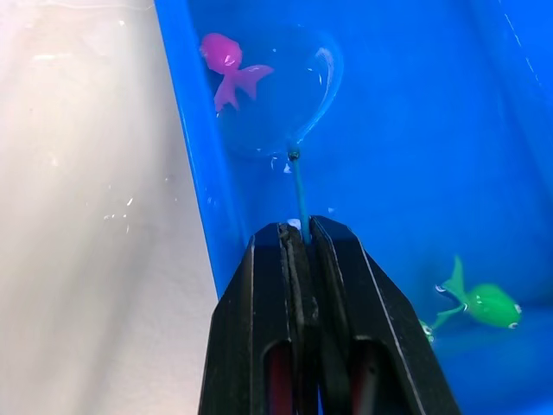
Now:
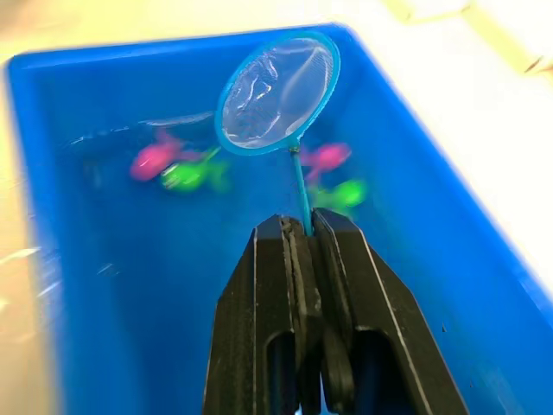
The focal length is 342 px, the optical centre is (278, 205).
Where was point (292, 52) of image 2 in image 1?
out of view
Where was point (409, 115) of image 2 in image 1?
out of view
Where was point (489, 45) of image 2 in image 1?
out of view
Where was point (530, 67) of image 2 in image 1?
out of view
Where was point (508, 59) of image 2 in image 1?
out of view
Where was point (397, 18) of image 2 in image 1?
out of view
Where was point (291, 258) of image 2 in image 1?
on the gripper
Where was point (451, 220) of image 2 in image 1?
out of view
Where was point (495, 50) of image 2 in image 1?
out of view
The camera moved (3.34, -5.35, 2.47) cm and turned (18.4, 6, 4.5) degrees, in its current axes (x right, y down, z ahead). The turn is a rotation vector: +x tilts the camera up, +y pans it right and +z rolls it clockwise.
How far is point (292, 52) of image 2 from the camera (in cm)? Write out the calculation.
Match in image 1: out of view, so can't triangulate
Estimated depth ≈ 17.2 cm
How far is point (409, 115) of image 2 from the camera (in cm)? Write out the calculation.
Match in image 1: out of view, so can't triangulate
Estimated depth ≈ 19.7 cm
